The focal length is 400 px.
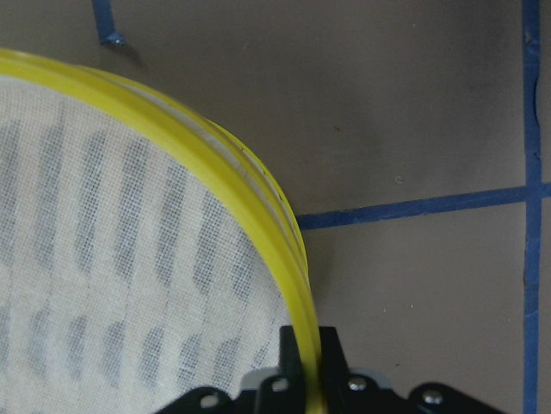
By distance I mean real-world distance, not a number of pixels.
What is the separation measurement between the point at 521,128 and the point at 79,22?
0.875ft

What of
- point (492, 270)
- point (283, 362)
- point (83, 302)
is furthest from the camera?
point (492, 270)

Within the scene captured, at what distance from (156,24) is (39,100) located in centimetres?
10.8

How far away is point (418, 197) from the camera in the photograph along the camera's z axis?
0.251 metres

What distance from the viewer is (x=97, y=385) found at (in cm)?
17.3

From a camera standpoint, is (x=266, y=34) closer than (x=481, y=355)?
Yes

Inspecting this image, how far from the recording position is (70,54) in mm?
229

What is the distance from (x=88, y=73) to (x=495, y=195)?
0.237 m

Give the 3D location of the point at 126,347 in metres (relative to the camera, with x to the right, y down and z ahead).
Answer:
(-0.063, 0.059, 0.168)

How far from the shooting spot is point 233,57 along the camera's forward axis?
231 millimetres

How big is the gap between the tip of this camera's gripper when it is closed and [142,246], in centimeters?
7.8

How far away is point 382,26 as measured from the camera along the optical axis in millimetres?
229

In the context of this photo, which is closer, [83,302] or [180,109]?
[180,109]

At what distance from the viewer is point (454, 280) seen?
26.3 cm

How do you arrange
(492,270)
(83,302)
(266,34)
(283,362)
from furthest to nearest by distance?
(492,270), (266,34), (83,302), (283,362)

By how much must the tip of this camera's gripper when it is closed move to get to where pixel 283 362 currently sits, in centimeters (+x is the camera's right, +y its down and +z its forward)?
(-1.0, -0.8, -3.1)

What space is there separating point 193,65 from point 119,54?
0.043 m

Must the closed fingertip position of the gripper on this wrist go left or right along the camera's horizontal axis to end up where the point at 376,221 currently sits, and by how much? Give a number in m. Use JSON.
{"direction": "right", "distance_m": 0.051}

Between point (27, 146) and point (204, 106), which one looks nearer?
point (27, 146)

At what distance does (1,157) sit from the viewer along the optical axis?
15.1 centimetres

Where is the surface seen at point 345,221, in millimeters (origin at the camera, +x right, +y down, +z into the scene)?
(43, 9, 253)

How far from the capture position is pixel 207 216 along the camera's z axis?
15.3 cm

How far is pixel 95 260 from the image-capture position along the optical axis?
0.163 m

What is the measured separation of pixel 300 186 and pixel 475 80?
121 millimetres

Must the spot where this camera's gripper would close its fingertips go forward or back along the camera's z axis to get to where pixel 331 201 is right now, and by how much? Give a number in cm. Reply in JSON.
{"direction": "forward", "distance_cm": 9.0}

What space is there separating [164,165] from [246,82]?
105 mm

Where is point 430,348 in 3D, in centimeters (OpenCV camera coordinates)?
(10.5, 9.6, 27.4)
